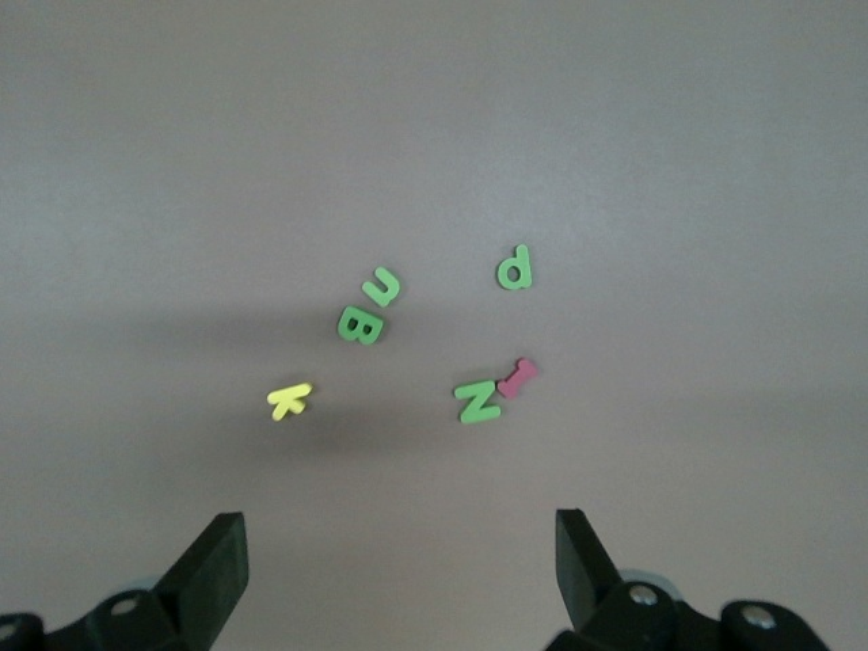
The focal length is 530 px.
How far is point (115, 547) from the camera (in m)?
0.425
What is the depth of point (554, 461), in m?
0.418
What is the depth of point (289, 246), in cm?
39.6
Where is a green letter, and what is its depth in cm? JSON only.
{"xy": [360, 326], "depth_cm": 39.8}
